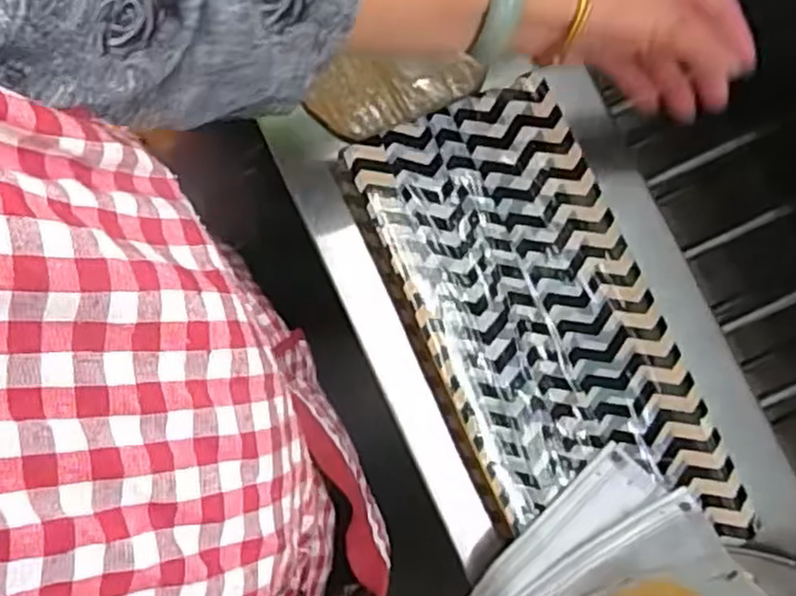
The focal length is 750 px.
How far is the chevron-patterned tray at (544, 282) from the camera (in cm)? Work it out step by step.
Edge pixels: (520, 85), (731, 538)
True size ≈ 33.6 cm
Apparent size = √((731 - 520)² + (538 - 85)²) = 500 px
Distance from the camera = focal length × true size / apparent size = 750 × 33.6 / 500 = 50.4 cm
